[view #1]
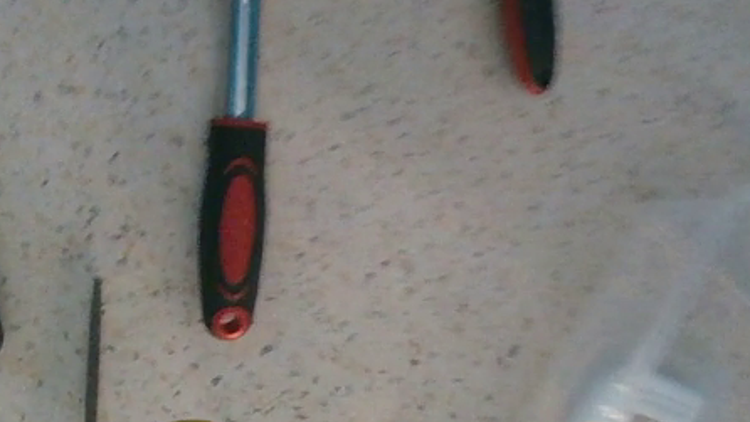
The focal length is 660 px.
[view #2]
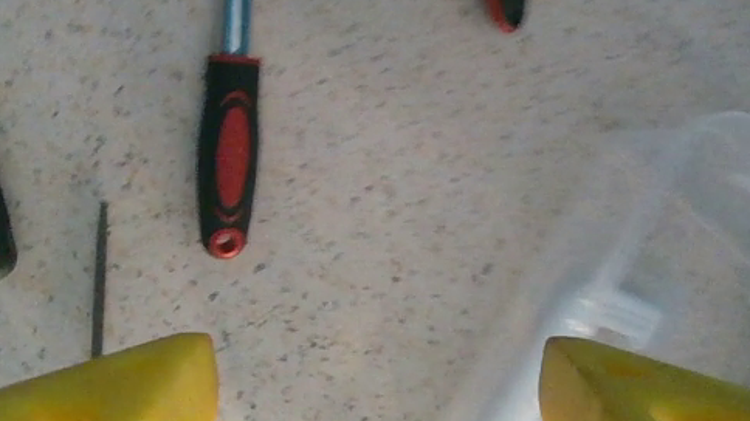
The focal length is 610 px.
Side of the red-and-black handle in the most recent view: left.
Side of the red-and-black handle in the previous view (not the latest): left.
